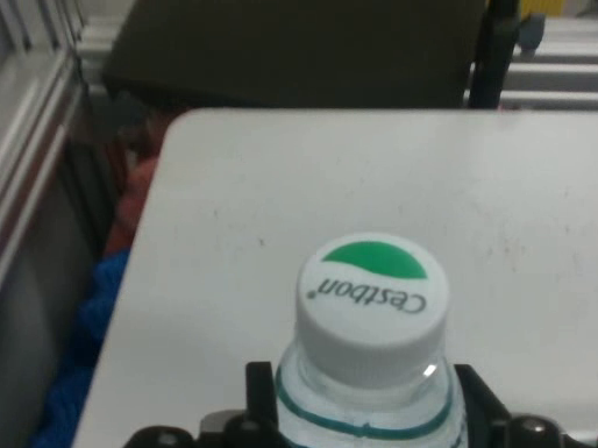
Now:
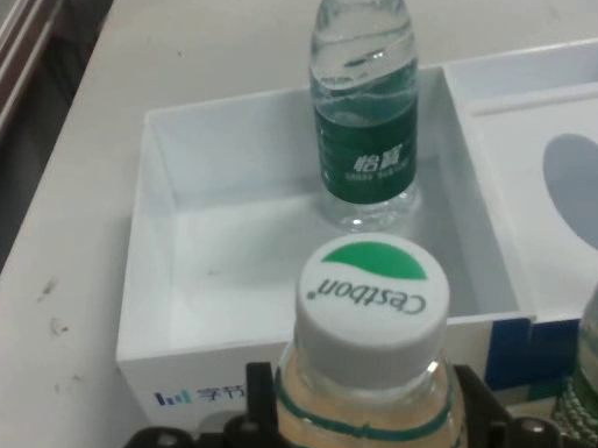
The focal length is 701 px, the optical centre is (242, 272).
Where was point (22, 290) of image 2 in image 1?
out of view
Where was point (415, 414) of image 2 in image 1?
moved
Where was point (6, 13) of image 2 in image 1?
[11, 119]
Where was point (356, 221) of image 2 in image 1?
out of view
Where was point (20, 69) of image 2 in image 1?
[26, 195]
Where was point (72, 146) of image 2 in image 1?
[116, 386]
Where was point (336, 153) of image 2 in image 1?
out of view
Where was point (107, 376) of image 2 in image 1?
out of view
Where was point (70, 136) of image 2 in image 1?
[112, 368]
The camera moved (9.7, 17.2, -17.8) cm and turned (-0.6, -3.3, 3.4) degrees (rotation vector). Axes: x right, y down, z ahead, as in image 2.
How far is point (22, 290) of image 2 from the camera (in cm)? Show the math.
Match in image 1: out of view, so can't triangulate
Depth ≈ 49.3 cm
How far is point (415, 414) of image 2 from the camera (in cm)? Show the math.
Match in image 1: it moved, so can't triangulate
Depth ≈ 15.3 cm
